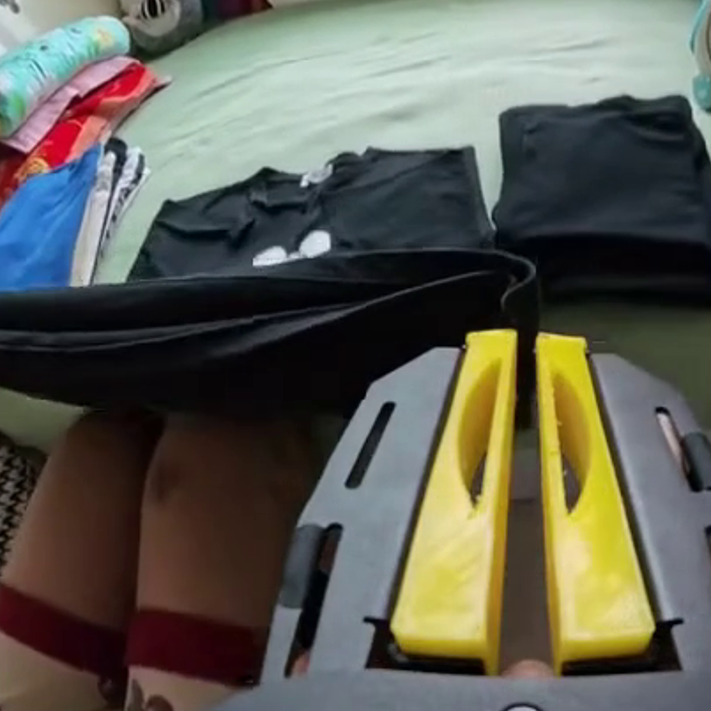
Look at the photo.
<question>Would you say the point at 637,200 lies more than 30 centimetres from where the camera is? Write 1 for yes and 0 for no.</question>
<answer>1</answer>
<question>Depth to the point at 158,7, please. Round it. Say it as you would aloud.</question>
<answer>One hundred forty centimetres</answer>
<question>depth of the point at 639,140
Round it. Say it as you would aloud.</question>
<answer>Forty-nine centimetres</answer>
